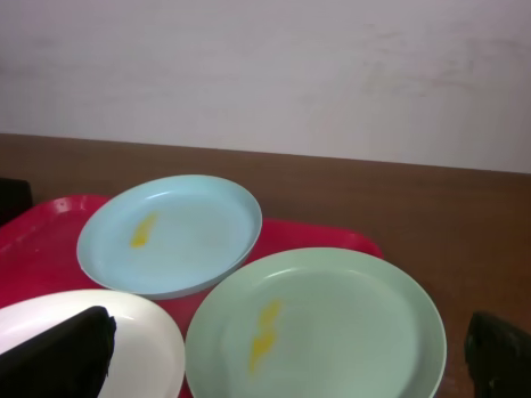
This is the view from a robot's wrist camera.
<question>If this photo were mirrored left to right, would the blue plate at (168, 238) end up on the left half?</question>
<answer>No</answer>
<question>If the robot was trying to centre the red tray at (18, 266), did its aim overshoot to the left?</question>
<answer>No</answer>
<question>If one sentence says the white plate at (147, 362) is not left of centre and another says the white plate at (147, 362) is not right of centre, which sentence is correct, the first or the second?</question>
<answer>The second</answer>
